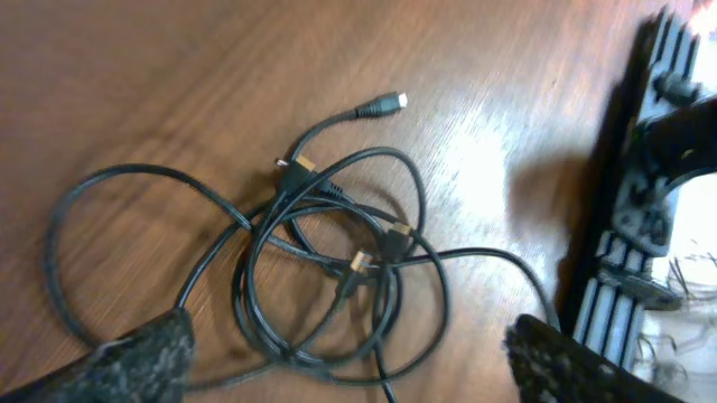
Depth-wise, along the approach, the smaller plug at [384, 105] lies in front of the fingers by 234 mm.
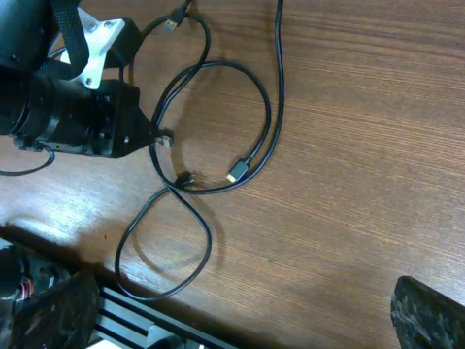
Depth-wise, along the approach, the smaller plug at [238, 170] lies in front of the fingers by 250 mm.
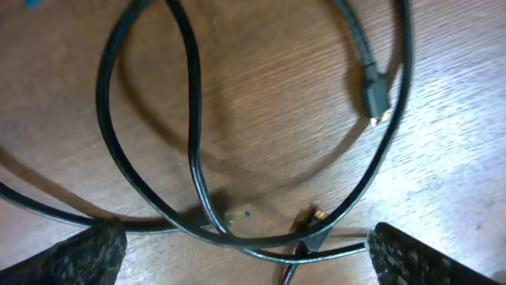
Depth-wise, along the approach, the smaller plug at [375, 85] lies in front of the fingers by 81 mm.
